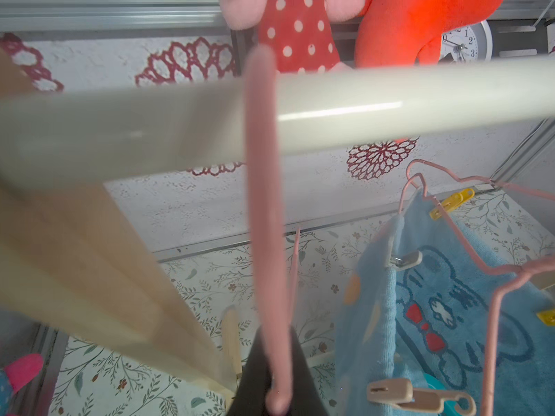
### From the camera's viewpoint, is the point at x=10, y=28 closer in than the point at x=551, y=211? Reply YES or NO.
YES.

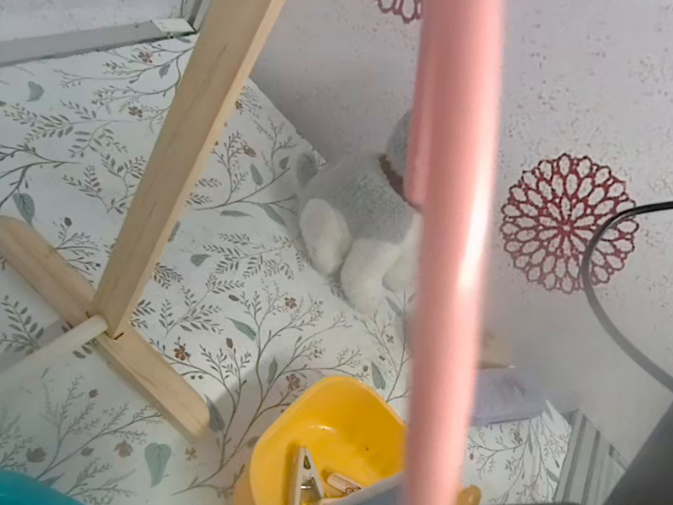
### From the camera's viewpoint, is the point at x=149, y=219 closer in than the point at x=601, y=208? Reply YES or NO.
YES.

